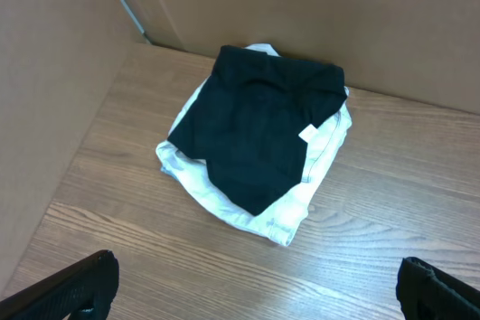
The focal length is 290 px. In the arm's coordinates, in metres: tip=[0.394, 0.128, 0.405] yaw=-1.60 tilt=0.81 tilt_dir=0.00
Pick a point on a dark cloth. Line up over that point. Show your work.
Dark cloth: at (269, 95)
Spot straight below the gripper: (266, 272)
Error right in the picture: about 0.005 m
Error up in the picture: about 0.270 m
Picture right, in the arm's axes = (cos(yaw), sin(yaw)) = (cos(-1.60), sin(-1.60)) = (-0.029, -1.000)
Picture up, in the arm's axes = (-sin(yaw), cos(yaw)) = (1.000, -0.029)
Move = error right * picture right + error up * picture up = 0.005 * (-0.029, -1.000) + 0.270 * (1.000, -0.029) = (0.270, -0.013) m
Target = tip + move = (0.394, 0.128) + (0.270, -0.013) = (0.664, 0.115) m
Distance to move = sqrt(0.270^2 + (-0.013)^2) = 0.270 m
Lined up before the move (within 0.02 m)? 0.270 >= 0.02, so no
